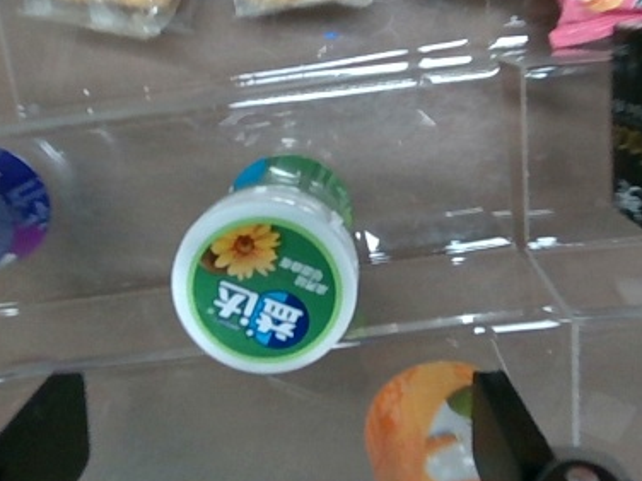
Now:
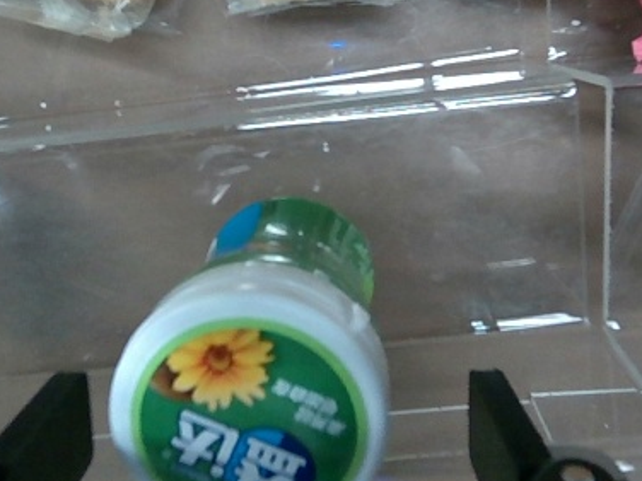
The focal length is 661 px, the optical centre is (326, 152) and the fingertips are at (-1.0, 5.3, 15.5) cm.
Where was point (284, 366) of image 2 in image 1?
[287, 249]
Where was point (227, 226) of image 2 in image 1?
[241, 176]
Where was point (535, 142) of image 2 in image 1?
[470, 109]
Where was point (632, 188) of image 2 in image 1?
[549, 142]
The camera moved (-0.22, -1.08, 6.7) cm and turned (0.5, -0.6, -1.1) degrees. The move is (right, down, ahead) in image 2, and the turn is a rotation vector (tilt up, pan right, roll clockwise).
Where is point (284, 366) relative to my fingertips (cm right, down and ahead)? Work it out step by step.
Match in image 1: (287, 249)
Lens distortion: small
With the camera's turn undone = (287, 249) rotated by (-0.5, 0.6, 1.1) degrees = (292, 254)
Parallax in y = 254 − 366 = -112 px
Pixels from centre = 254 − 152 = 102 px
Depth = (focal length × move down − pixels from centre × move ahead) / parallax = (661 × (-1.08) − 102 × 6.7) / (-112) = (-713.88 − 683.4) / (-112) = -1397.28 / (-112) = 12.5 cm
Right of the camera = (x − centre x) × depth / focal length = (284 − 326) × 12.5 / 661 = -0.8 cm
Down from the camera = (y − centre y) × depth / focal length = (366 − 152) × 12.5 / 661 = 4.0 cm
Offset = (right, down, depth) − fingertips = (-0.8, 4.0, 12.5) − (-1.0, 5.3, 15.5) = (0.2, -1.3, -3.0) cm
Is that point where the fingertips would close? maybe
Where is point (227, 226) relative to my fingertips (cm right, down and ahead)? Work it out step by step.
Match in image 1: (241, 176)
Lens distortion: small
With the camera's turn undone = (241, 176) rotated by (-0.5, 0.6, 1.1) degrees = (247, 180)
Parallax in y = 180 − 226 = -46 px
Pixels from centre = 180 − 152 = 28 px
Depth = (focal length × move down − pixels from centre × move ahead) / parallax = (661 × (-1.08) − 28 × 6.7) / (-46) = (-713.88 − 187.6) / (-46) = -901.48 / (-46) = 19.6 cm
Right of the camera = (x − centre x) × depth / focal length = (227 − 326) × 19.6 / 661 = -2.9 cm
Down from the camera = (y − centre y) × depth / focal length = (226 − 152) × 19.6 / 661 = 2.2 cm
Offset = (right, down, depth) − fingertips = (-2.9, 2.2, 19.6) − (-1.0, 5.3, 15.5) = (-1.9, -3.1, 4.1) cm
Is that point where the fingertips would close? no
